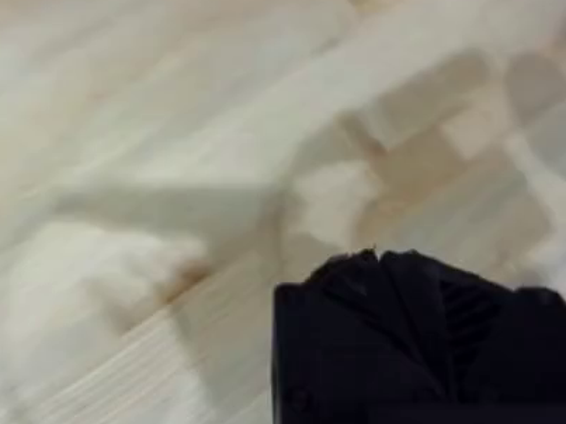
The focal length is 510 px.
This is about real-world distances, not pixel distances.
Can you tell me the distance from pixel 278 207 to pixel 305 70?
0.344 feet

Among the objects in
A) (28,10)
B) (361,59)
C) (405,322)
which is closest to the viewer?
(405,322)

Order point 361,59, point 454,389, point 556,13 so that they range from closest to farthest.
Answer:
point 454,389
point 361,59
point 556,13

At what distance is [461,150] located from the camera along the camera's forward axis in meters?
0.412

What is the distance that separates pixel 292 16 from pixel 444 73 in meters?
0.128

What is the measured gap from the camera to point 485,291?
0.170 m

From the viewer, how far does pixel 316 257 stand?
382 mm

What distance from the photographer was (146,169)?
1.182 ft

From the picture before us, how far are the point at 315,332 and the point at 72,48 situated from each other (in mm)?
298

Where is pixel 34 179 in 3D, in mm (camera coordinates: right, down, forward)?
(-170, -23, 344)

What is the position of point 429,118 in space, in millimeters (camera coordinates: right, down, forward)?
(114, -73, 408)

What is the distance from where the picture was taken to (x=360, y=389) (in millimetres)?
128

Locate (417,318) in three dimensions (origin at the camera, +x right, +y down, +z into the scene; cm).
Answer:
(4.1, 3.2, 15.7)

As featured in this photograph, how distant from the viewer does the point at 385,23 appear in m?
0.405

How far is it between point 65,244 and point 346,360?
0.885 feet

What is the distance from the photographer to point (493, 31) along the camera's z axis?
425 mm

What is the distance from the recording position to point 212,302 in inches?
14.35

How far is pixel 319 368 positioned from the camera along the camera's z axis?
0.437 feet

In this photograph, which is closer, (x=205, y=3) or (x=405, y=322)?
(x=405, y=322)

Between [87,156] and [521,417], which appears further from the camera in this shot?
[87,156]

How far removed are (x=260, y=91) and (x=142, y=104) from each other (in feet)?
0.282

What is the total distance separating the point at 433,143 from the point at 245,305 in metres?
0.193

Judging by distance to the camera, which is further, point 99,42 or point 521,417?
point 99,42
